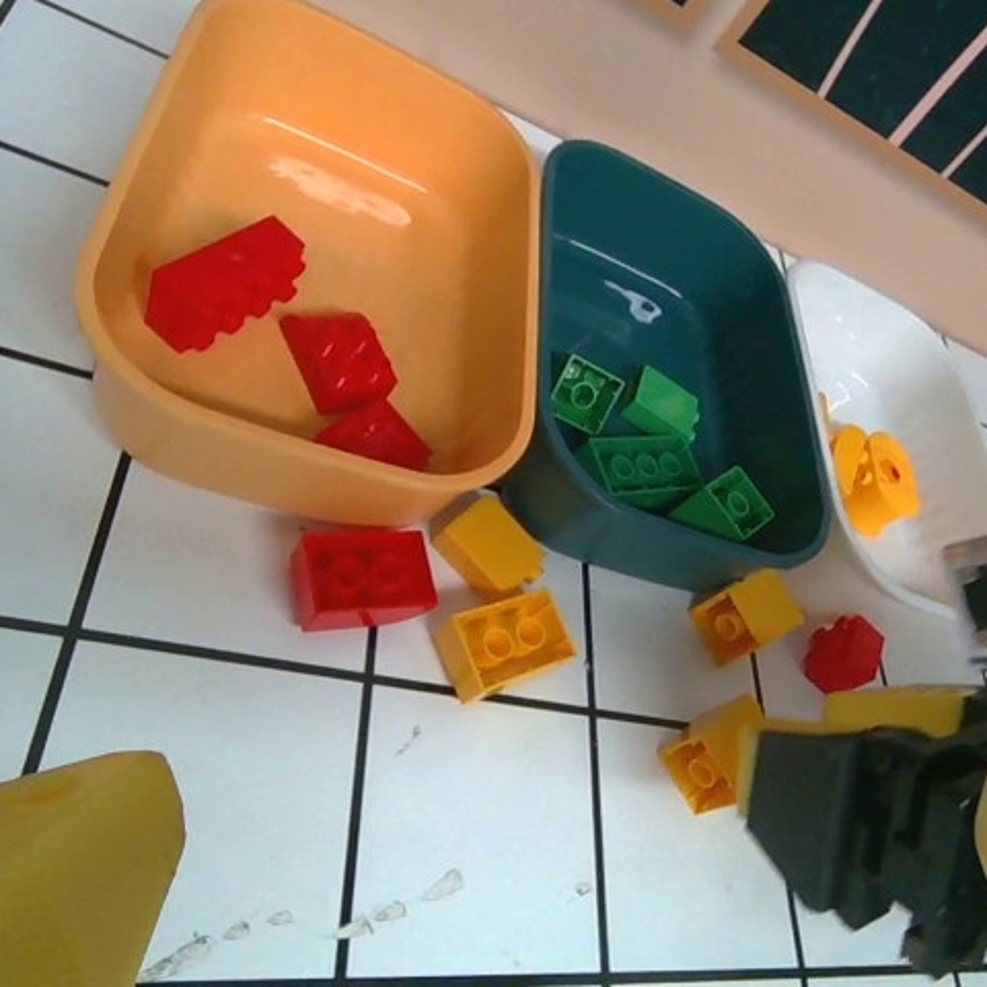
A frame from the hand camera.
<question>If the red lego at <231, 278> were moved across to the opposite side of the gripper, which way would it go in the image, right or left?</question>
<answer>Right</answer>
<question>Taking error as where the robot ended minus where it should be, in image x increasing rightward: if it should be at the small green brick at <587, 391> but ended at the red lego at <231, 278>, is the error positive or negative?</question>
<answer>Negative</answer>
<question>To bring the orange tray at <286, 114> to the middle of the view, should the viewport pan right or left?</question>
<answer>Left</answer>
